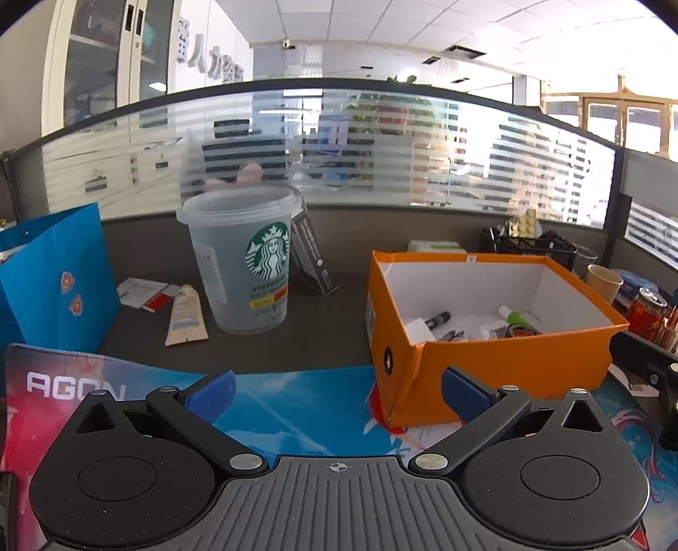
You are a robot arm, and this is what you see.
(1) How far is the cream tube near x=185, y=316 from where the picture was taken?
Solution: 40.4 centimeters
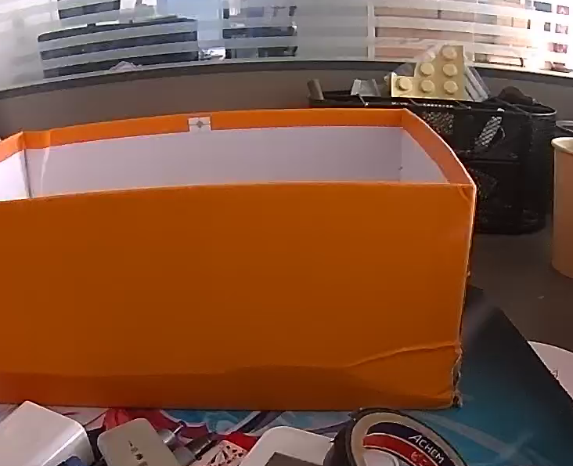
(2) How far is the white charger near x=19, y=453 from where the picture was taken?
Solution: 19.4 centimeters
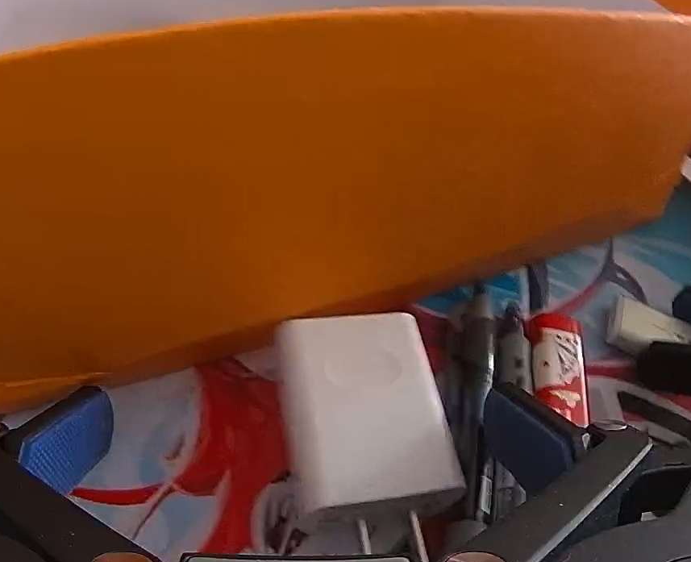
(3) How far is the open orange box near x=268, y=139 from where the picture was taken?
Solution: 11.5 centimeters
